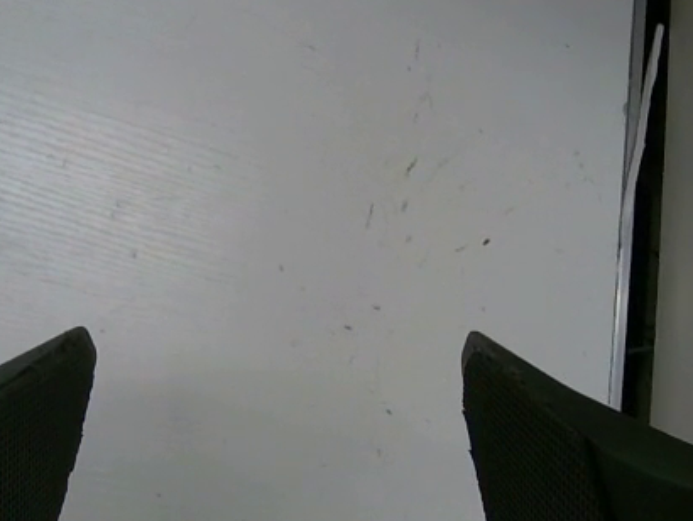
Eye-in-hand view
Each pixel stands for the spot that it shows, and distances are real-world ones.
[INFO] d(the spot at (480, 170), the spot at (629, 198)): 5 in
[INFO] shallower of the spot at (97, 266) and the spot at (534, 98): the spot at (97, 266)
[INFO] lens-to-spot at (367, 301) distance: 16 in
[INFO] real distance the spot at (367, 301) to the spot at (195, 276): 4 in
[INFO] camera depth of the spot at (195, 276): 14 in
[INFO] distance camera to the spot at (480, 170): 17 in
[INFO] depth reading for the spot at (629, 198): 19 in
